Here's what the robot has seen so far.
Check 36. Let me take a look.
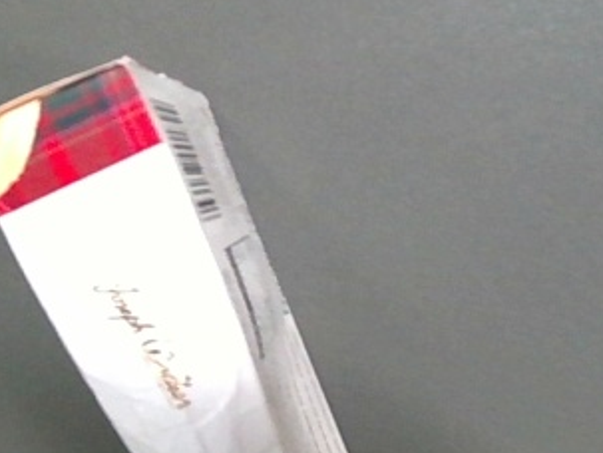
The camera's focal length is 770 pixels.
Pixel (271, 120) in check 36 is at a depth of 24 centimeters.
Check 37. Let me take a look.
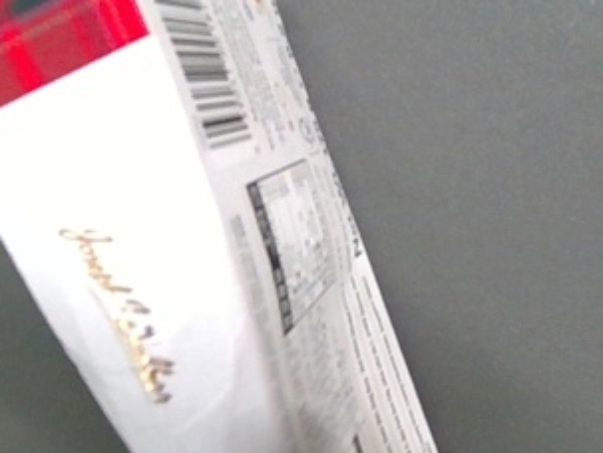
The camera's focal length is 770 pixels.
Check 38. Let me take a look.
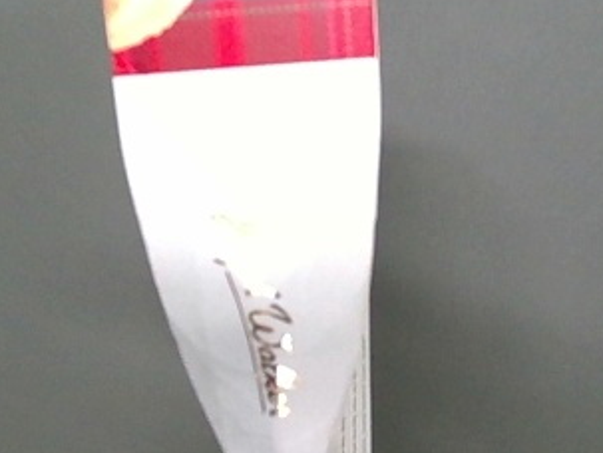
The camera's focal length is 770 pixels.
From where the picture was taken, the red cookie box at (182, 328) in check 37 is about 11 centimeters away.
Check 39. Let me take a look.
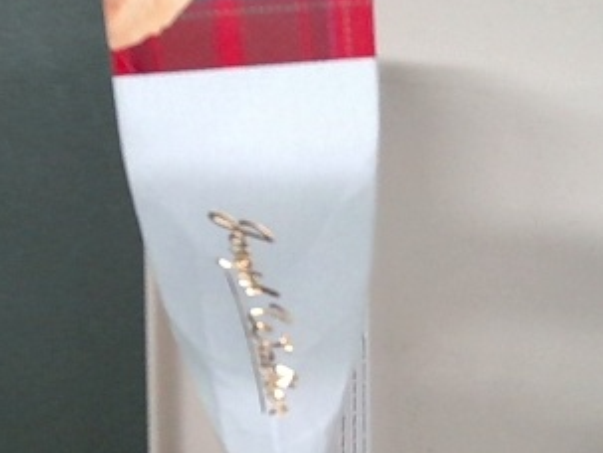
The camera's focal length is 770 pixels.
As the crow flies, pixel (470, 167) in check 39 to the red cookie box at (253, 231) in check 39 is 16 centimeters.
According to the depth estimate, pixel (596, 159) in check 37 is 19 centimeters from the camera.
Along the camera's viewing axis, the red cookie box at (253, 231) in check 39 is 12 centimeters out.
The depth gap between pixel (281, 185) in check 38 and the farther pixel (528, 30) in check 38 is 18 centimeters.
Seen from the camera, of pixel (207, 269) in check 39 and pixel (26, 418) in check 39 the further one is pixel (26, 418) in check 39.
